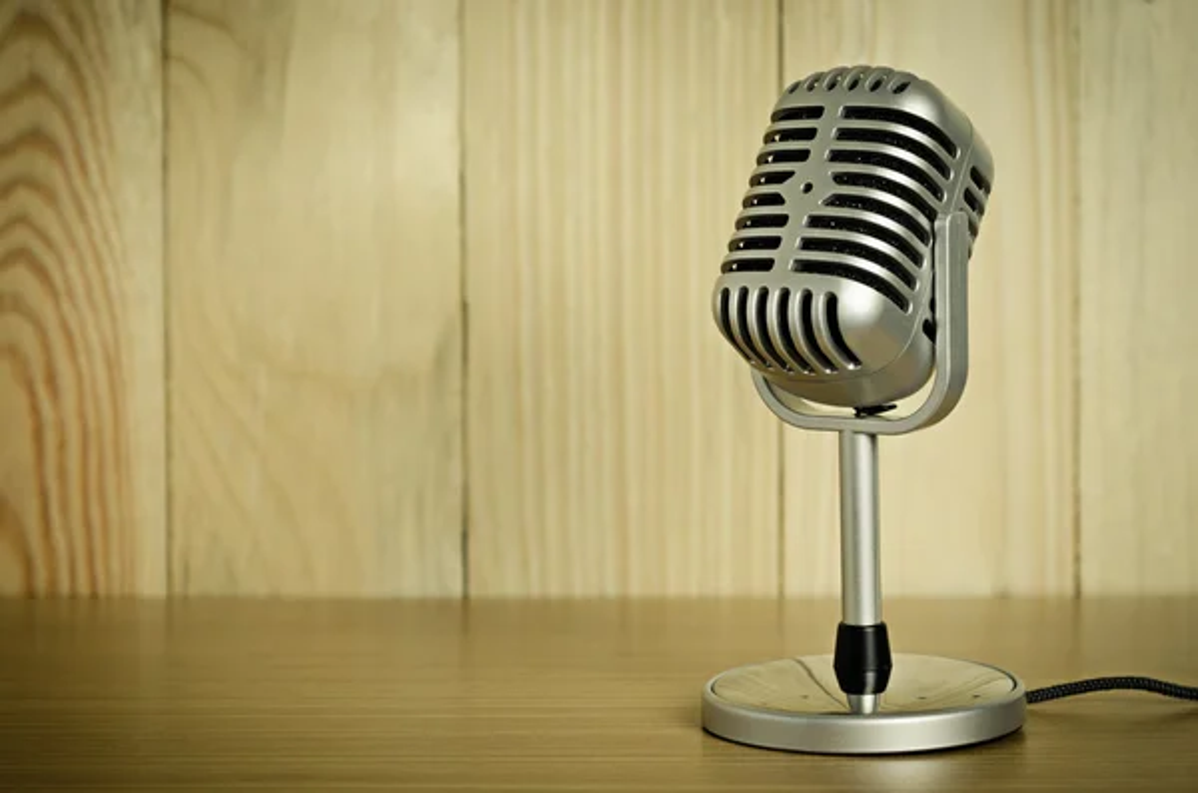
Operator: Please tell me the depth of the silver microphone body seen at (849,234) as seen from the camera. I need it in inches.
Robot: Approximately 28.7 inches.
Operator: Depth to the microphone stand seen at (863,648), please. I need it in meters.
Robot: Approximately 0.765 meters.
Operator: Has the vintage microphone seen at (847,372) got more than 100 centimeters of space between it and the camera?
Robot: No.
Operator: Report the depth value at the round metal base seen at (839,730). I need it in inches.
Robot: Approximately 29.2 inches.
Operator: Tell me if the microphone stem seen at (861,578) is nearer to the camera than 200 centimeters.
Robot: Yes.
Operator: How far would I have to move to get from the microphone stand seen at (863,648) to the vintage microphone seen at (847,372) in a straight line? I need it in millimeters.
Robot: Approximately 85 millimeters.
